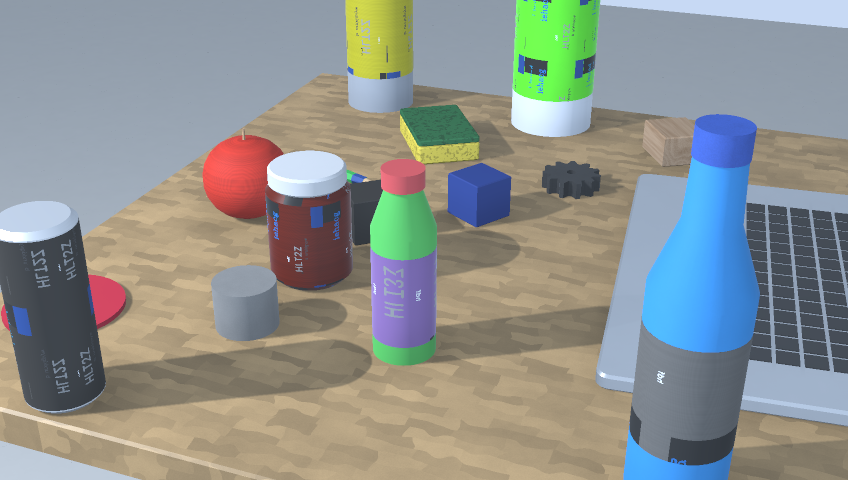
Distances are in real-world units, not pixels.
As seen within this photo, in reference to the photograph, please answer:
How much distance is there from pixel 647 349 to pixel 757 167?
0.548m

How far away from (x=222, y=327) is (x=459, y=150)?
0.378 m

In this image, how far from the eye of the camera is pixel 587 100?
112.8 centimetres

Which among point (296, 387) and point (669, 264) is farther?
point (296, 387)

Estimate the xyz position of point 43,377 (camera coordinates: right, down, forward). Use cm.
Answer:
(-24.5, 8.8, 67.1)

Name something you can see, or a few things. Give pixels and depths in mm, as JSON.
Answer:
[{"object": "block", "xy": [669, 140], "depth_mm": 1043}]

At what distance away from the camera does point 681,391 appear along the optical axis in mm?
562

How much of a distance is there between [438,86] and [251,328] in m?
3.465

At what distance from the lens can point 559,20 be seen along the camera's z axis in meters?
1.070

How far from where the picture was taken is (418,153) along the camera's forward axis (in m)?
1.053

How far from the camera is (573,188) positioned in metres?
0.987

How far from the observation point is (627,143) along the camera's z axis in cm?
111.3

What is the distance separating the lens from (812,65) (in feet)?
14.477

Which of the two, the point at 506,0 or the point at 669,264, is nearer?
the point at 669,264

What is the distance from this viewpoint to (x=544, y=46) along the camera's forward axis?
1.086 metres

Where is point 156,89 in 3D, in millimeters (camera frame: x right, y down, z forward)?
(-1055, -593, 4114)

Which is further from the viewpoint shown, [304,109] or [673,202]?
[304,109]

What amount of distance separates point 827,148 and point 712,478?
620mm
